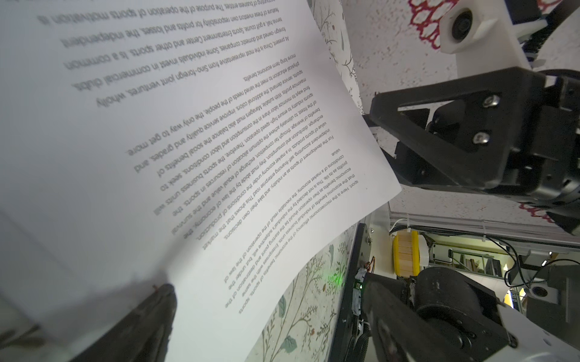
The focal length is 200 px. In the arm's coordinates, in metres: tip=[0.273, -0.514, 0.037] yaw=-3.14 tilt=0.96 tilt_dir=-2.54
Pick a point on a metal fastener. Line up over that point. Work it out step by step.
Metal fastener: at (482, 137)
Going straight down, the gripper lands at: (217, 272)
Offset right in the picture ≈ 0.099 m
Offset up in the picture ≈ 0.075 m
Picture right, in the arm's axes = (cos(yaw), sin(yaw)) = (cos(-3.14), sin(-3.14)) = (-1.000, -0.002)
Picture up, in the arm's axes = (-sin(yaw), cos(yaw)) = (0.002, -1.000)
Move = offset right · picture right + offset up · picture up = 0.099 · (-1.000, -0.002) + 0.075 · (0.002, -1.000) = (-0.099, -0.075) m
Goal = tip + move = (0.273, -0.514) + (-0.099, -0.075) = (0.174, -0.589) m
Distance to move = √((-0.099)² + (-0.075)²) = 0.124 m
Lined up before the move (within 0.02 m)? 0.124 ≥ 0.02, so no
